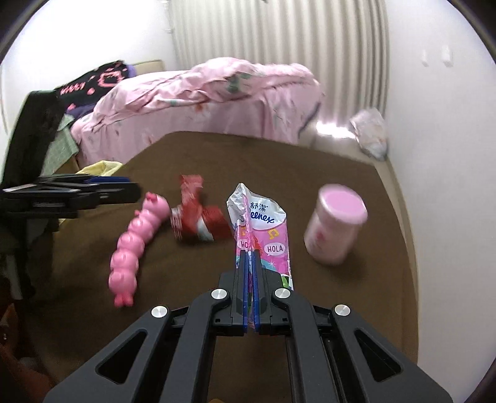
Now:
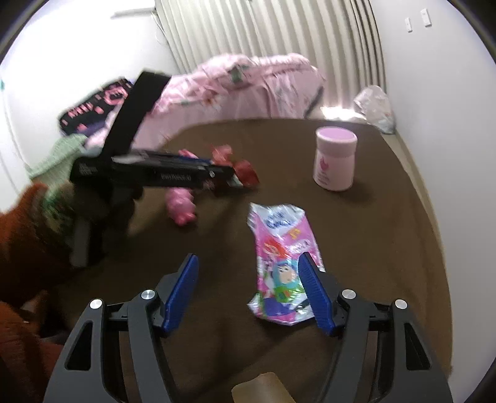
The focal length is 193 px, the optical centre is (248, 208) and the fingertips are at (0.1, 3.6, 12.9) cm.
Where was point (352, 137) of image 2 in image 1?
[360, 209]
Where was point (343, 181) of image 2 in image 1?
[337, 255]
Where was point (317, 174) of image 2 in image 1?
[310, 240]
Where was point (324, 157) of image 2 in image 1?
[322, 228]
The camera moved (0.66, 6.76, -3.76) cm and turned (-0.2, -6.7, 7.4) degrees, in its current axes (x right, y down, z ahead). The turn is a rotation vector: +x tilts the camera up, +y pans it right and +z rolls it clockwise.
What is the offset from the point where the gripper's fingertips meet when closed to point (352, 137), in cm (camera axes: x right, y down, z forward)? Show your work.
Match in image 1: (360, 209)
Lens distortion: too large to triangulate
Estimated depth: about 18.5 cm
Right of the camera: about 11.9 cm
Down from the camera: about -8.0 cm
Offset = (right, down, depth) - fingertips = (11.9, -8.0, 18.5) - (0.1, 3.6, 12.9) = (11.8, -11.6, 5.6) cm
Would closing now pinch that exact spot? no
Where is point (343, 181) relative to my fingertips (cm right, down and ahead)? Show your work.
Match in image 1: (337, 255)
Lens distortion: too large to triangulate
Estimated depth: about 21.1 cm
Right of the camera: about 11.5 cm
Down from the camera: about -3.2 cm
Offset = (right, down, depth) - fingertips = (11.5, -3.2, 21.1) - (0.1, 3.6, 12.9) = (11.4, -6.8, 8.2) cm
Would closing now pinch that exact spot? no
